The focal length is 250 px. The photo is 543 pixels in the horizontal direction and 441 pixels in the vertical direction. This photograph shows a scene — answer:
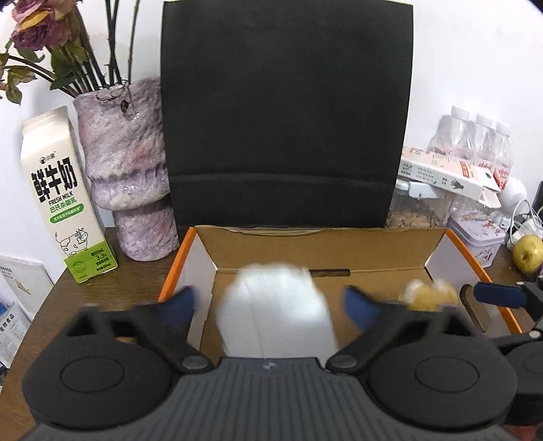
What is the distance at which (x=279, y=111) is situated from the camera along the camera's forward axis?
0.225m

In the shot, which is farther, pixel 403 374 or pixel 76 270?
pixel 76 270

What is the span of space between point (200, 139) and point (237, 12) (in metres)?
0.137

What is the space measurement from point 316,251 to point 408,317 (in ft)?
0.703

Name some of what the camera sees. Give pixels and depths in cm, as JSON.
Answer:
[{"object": "open cardboard box", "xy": [305, 247], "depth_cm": 29.1}]

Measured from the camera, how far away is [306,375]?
5.5cm

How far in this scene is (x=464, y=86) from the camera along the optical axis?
27.1 centimetres

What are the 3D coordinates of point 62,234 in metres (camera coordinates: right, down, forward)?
(-0.263, 0.011, 0.241)

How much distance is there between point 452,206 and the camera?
0.274 meters

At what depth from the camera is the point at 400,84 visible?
0.627ft

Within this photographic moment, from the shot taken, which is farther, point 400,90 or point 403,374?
point 400,90

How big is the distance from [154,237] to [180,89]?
0.630 ft

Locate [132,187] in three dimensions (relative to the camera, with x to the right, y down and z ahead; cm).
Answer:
(-15.6, -4.4, 25.5)

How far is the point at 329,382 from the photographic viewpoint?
51 millimetres

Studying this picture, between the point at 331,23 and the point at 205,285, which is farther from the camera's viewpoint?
the point at 205,285

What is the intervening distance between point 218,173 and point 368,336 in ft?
0.747

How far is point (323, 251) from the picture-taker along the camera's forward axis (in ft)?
0.966

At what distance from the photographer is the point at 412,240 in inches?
11.22
